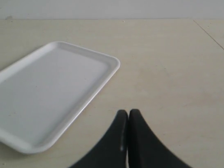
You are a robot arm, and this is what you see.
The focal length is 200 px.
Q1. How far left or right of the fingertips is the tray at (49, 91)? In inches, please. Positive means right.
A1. -5.6

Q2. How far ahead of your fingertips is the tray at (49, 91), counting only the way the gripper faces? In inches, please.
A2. 9.0

